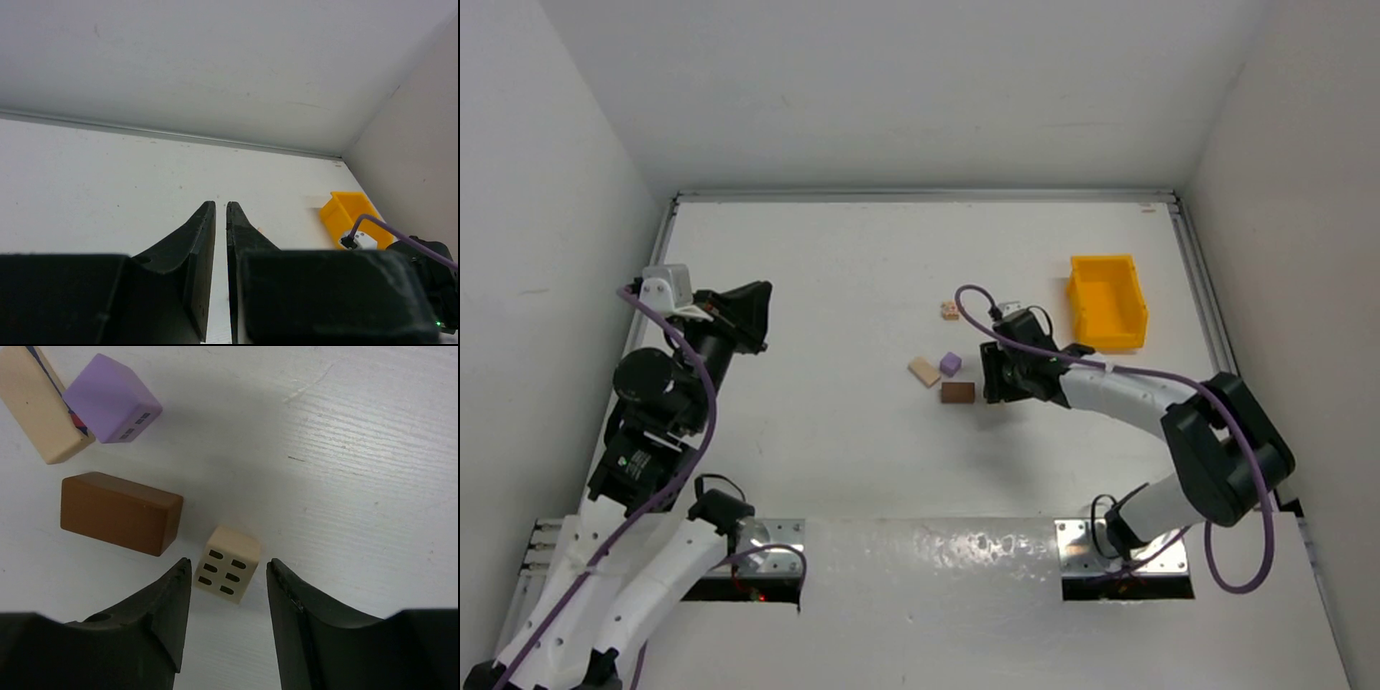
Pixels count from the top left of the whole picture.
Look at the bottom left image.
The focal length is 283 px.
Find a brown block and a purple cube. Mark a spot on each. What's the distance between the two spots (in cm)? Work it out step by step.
Brown block: at (118, 512), depth: about 14.8 cm
Purple cube: at (110, 397), depth: about 13.2 cm
Offset across the image: about 5.4 cm
Depth offset = 14.8 - 13.2 = 1.6 cm
Straight-line distance = sqrt(offset across the image^2 + depth offset^2) = sqrt(5.4^2 + 1.6^2) = 5.6 cm
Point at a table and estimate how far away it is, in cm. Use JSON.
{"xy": [373, 453], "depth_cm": 15.1}
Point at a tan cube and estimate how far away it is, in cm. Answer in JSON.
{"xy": [229, 573], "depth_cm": 15.2}
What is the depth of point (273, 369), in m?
0.145
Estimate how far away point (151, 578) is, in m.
0.192
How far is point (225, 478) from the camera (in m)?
0.165
